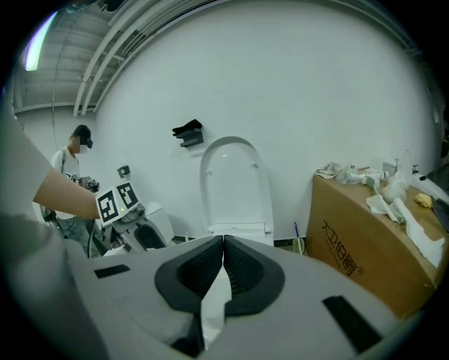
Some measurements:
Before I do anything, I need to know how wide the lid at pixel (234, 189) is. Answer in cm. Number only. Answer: 37
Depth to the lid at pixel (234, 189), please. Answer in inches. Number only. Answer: 22
